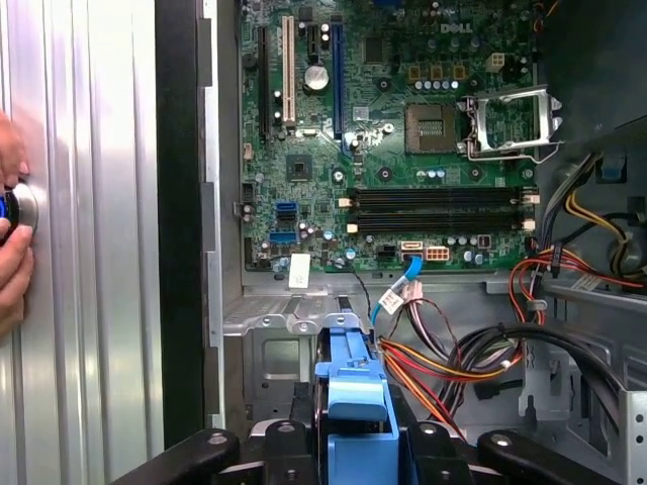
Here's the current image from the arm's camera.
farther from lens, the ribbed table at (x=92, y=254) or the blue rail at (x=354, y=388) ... The ribbed table
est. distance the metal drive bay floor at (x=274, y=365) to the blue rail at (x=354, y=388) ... 24.2 centimeters
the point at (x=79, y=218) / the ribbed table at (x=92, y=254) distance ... 3.4 centimeters
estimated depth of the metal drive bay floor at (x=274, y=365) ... 35.1 centimeters
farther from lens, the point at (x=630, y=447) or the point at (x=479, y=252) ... The point at (x=479, y=252)
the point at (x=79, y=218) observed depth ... 35.3 centimeters
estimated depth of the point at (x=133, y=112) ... 35.1 centimeters
